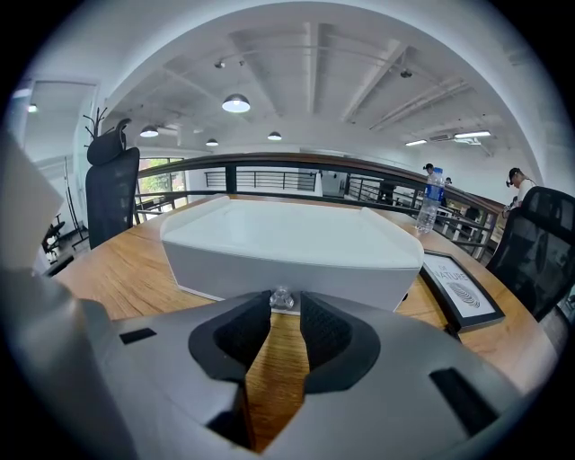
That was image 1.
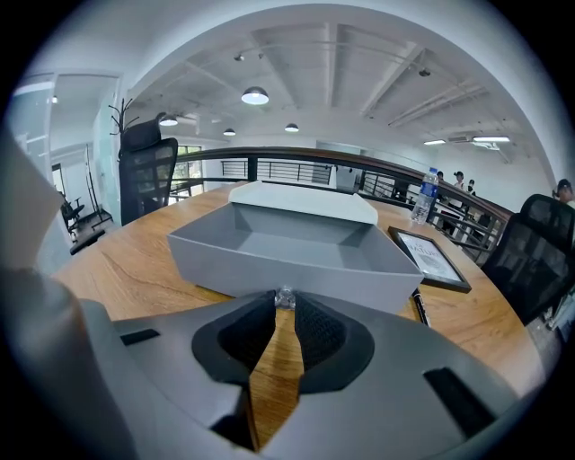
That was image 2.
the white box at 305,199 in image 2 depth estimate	0.7 feet
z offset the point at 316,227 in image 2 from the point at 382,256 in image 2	0.2 feet
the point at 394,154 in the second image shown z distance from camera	14.9 feet
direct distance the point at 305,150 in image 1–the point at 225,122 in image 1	12.2 feet
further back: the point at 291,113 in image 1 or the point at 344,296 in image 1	the point at 291,113 in image 1
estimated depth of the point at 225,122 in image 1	15.5 feet
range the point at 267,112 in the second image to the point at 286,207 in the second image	21.7 feet
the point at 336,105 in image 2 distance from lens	13.1 feet
